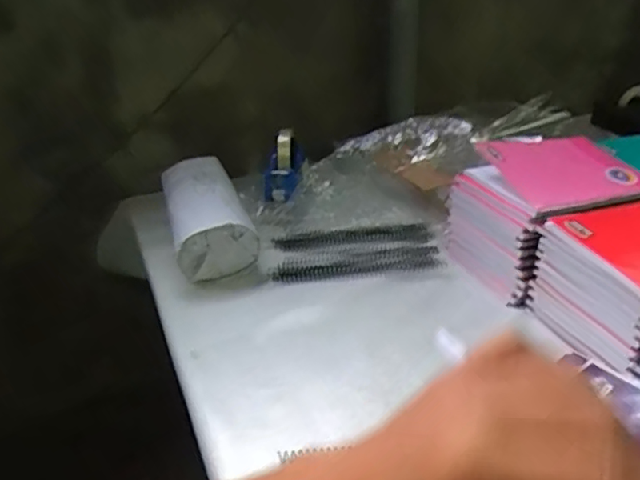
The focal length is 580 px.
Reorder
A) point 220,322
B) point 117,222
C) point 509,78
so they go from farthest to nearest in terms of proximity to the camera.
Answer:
point 509,78 → point 117,222 → point 220,322

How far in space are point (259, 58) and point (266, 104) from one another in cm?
16.5

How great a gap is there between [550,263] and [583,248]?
6.4cm

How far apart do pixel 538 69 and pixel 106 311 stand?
1069 mm

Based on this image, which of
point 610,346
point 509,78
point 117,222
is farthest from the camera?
point 509,78

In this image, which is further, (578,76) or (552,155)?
(578,76)

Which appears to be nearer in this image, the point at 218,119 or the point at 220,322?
the point at 220,322

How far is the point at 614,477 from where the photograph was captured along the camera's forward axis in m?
0.17

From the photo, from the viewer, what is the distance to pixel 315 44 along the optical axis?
1.25 metres

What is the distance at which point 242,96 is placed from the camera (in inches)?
46.25

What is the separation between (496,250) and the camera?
75.9 centimetres

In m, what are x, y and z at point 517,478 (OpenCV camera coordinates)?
(0.059, 0.071, 0.171)

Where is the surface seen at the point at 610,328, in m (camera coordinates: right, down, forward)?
(0.296, 0.090, 0.586)

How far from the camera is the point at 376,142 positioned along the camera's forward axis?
860 millimetres

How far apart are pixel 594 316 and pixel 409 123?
1.321ft

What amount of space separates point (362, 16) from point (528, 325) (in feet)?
2.83

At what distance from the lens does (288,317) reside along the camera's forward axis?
0.68 metres

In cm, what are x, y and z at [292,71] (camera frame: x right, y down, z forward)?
(-6.0, -36.7, 125.3)

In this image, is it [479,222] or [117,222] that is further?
[117,222]

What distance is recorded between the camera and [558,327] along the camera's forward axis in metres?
0.66

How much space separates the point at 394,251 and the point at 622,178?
30.9cm

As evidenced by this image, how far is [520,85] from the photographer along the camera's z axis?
1296 millimetres

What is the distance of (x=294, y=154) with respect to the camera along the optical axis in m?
0.96
